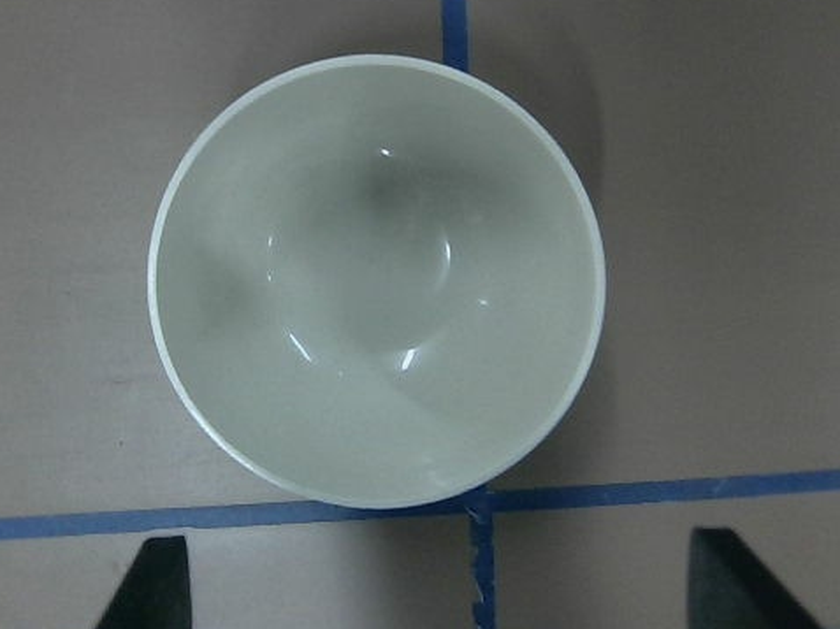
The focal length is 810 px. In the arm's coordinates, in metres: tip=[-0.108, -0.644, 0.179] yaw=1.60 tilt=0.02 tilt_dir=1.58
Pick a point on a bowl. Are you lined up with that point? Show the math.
Bowl: at (376, 281)
Spot straight below the gripper: (396, 344)
Offset right in the picture ≈ -0.007 m
Offset up in the picture ≈ 0.027 m
Picture right, in the arm's axes = (cos(yaw), sin(yaw)) = (cos(1.60), sin(1.60)) = (-0.029, 1.000)
Picture up, in the arm's axes = (-sin(yaw), cos(yaw)) = (-1.000, -0.029)
Move = offset right × picture right + offset up × picture up = -0.007 × (-0.029, 1.000) + 0.027 × (-1.000, -0.029) = (-0.027, -0.008) m
Goal = tip + move = (-0.108, -0.644) + (-0.027, -0.008) = (-0.135, -0.652) m
Distance to move = √((-0.027)² + (-0.008)²) = 0.028 m
Lined up (within 0.02 m)? 0.028 ≥ 0.02, so no
